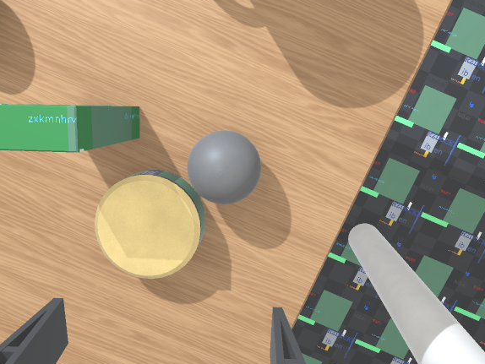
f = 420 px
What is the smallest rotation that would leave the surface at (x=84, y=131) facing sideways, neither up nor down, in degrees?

About 0 deg

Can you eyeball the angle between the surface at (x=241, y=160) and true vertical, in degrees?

About 52 deg

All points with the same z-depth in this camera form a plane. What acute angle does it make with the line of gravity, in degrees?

About 79 deg

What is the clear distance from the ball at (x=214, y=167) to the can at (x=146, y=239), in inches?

About 0.3 in

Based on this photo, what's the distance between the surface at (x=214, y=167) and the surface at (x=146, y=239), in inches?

About 3.4 in

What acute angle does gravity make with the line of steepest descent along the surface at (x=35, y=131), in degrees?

About 90 deg

